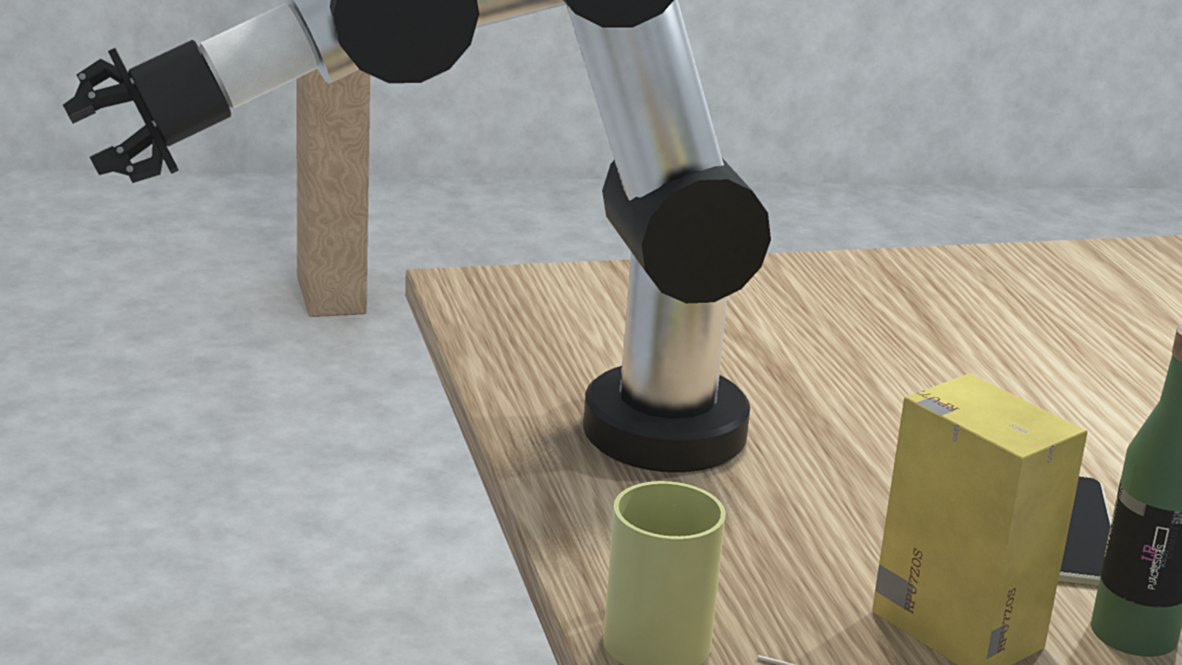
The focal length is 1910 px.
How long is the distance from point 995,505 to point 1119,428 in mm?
436

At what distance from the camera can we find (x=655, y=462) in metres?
1.490

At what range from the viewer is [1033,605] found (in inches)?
50.24

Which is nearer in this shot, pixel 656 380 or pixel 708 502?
pixel 708 502

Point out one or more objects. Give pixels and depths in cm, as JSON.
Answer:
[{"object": "mug", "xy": [663, 574], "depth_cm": 122.1}]

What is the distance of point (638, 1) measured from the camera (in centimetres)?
132.8

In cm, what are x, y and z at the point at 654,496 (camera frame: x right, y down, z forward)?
(4.2, 10.9, 127.5)

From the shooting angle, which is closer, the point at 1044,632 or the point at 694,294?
the point at 1044,632

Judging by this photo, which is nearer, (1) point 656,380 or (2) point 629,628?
(2) point 629,628

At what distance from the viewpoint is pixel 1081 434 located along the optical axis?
4.047 ft

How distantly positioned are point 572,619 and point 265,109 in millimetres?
2722

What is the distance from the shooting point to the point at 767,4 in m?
3.900

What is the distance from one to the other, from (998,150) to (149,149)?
1783 mm

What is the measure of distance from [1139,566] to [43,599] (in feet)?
5.351

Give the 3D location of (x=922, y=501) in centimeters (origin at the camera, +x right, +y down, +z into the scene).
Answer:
(22.1, 11.2, 127.2)

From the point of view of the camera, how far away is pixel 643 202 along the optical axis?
4.669ft

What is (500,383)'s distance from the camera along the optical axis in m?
1.617

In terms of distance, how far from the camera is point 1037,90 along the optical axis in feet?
13.300
